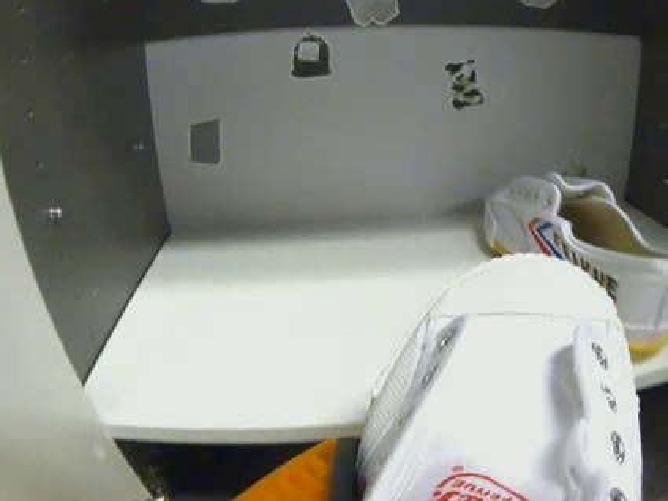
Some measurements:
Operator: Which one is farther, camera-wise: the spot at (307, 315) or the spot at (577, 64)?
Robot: spot at (577, 64)
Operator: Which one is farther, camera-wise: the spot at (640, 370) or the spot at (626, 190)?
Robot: spot at (626, 190)
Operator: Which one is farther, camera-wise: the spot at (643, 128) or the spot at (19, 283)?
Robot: spot at (643, 128)
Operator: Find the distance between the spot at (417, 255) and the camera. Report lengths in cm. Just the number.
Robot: 42.3
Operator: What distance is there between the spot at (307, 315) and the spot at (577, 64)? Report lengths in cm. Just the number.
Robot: 37.0
